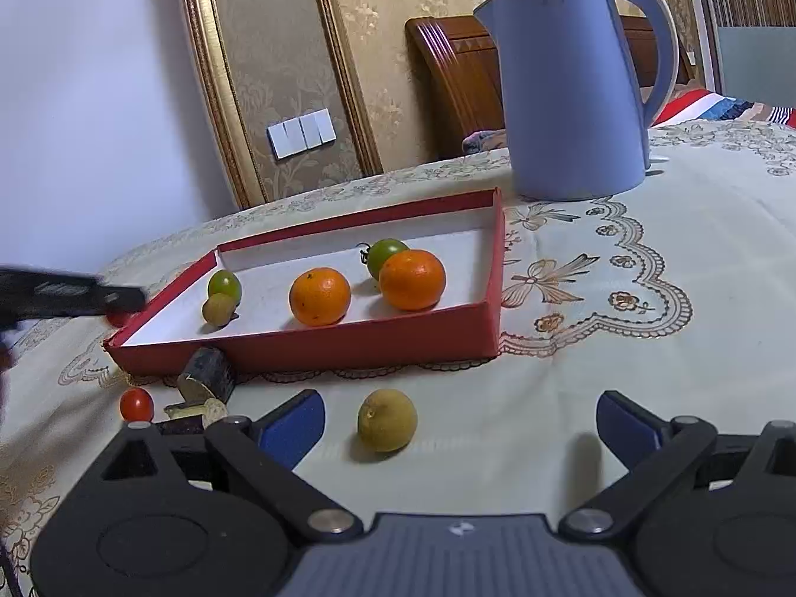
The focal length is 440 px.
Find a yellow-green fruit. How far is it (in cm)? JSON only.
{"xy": [385, 415], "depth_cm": 17.9}
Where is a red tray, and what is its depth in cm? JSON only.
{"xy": [464, 228], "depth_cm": 38.7}
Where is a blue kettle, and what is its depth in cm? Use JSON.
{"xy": [579, 122], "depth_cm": 38.9}
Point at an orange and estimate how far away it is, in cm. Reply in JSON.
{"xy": [319, 295], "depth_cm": 27.7}
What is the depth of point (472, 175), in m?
0.572
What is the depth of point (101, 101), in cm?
75.1
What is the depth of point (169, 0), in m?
0.774
